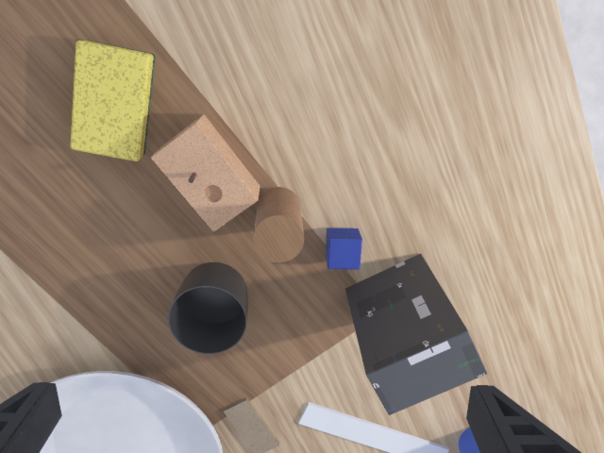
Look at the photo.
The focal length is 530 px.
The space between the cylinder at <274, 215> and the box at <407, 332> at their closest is 0.09 m.
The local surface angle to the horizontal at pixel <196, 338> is 89 degrees.
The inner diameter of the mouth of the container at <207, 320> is 0.07 m.
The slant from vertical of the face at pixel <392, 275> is 0 degrees.
